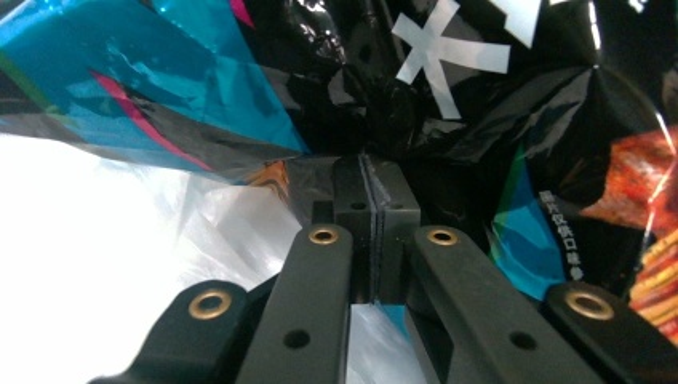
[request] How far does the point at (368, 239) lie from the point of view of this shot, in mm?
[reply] 86
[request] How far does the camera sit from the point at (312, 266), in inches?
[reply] 2.6
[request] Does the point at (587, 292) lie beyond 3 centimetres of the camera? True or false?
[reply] True
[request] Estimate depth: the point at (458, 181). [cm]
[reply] 12.6
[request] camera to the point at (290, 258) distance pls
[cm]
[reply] 6.9
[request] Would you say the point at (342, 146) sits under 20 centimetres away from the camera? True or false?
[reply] True
